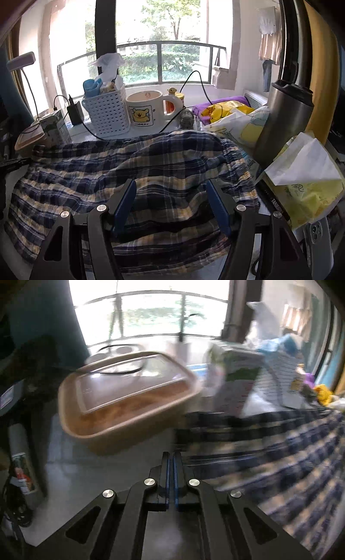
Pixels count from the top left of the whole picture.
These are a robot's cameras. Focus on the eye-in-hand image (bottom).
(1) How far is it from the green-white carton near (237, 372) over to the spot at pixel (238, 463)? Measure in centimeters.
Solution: about 10.7 cm
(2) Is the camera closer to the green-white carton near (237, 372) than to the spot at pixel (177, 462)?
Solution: no
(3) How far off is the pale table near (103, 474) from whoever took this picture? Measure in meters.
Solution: about 0.124 m
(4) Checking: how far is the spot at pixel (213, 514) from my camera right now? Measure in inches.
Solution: about 1.9 in
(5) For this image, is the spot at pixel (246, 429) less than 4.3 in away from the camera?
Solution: no
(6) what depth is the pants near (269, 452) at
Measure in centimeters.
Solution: about 13.4 cm
